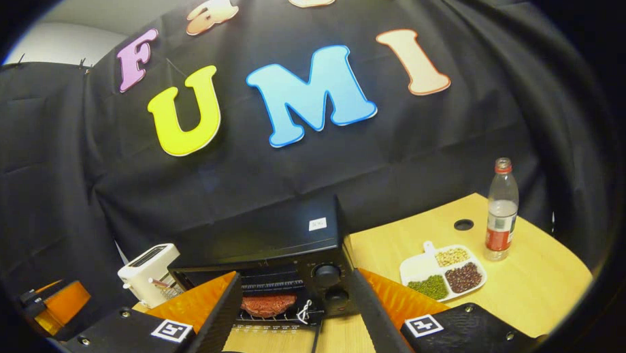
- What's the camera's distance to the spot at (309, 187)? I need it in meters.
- Around 0.622 m.
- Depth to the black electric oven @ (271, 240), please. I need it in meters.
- Around 0.348 m.
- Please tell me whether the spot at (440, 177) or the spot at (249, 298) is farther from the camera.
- The spot at (440, 177).
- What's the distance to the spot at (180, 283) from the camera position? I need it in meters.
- Around 0.306 m.
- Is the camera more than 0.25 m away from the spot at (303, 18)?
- Yes.
